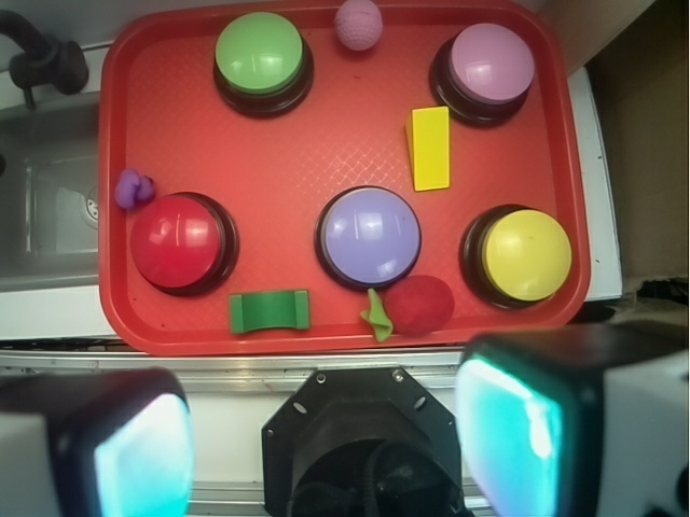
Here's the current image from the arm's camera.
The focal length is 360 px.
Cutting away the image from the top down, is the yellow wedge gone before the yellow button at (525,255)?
Yes.
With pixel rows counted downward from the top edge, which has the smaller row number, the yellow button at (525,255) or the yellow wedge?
The yellow wedge.
